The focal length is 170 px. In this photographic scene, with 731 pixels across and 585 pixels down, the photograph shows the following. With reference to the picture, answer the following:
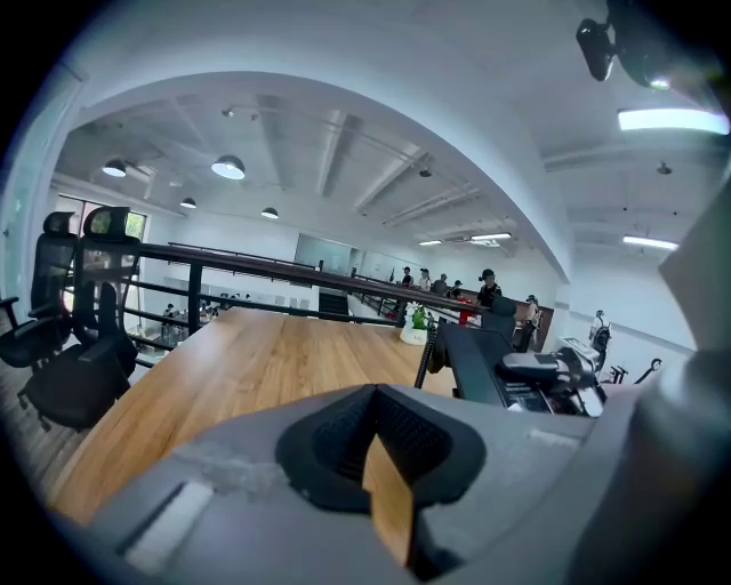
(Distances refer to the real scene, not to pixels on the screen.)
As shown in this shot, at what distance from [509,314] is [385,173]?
3.81m

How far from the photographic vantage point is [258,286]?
14.925 feet

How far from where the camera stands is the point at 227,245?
419.8cm

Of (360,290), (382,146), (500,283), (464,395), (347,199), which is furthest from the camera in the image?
(347,199)

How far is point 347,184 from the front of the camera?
4283mm

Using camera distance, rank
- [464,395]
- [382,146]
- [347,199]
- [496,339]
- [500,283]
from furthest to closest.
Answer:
[347,199]
[500,283]
[382,146]
[496,339]
[464,395]

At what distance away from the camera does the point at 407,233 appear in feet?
17.85

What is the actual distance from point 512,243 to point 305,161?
609.1 centimetres

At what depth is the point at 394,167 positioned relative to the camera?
3.13 metres

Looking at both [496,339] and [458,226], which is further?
[458,226]

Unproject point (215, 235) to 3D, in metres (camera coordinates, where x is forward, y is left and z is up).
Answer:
(3.996, 4.520, 1.771)

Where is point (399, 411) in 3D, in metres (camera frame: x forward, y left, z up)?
(0.080, -0.017, -0.062)

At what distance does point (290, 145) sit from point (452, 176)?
3446mm

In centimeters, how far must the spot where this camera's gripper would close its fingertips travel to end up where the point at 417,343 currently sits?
73.1

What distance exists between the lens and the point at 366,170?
3.57 metres

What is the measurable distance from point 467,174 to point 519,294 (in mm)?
4257

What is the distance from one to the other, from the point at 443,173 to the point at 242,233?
5412mm

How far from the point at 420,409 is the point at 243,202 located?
20.373 ft

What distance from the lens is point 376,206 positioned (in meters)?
4.96

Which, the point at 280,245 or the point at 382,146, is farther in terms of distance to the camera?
the point at 280,245

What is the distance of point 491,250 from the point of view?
457.2 centimetres

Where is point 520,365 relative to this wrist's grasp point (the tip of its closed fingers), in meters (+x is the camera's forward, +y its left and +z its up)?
(0.062, -0.191, -0.037)

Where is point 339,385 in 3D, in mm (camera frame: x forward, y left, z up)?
(396, 69, -224)

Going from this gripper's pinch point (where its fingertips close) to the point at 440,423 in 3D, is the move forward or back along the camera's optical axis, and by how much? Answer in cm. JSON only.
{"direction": "back", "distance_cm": 5.1}

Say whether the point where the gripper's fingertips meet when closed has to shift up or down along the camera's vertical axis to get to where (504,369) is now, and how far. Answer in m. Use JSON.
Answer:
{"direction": "down", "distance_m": 0.047}

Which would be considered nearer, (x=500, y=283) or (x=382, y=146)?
(x=382, y=146)

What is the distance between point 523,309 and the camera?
12.215ft
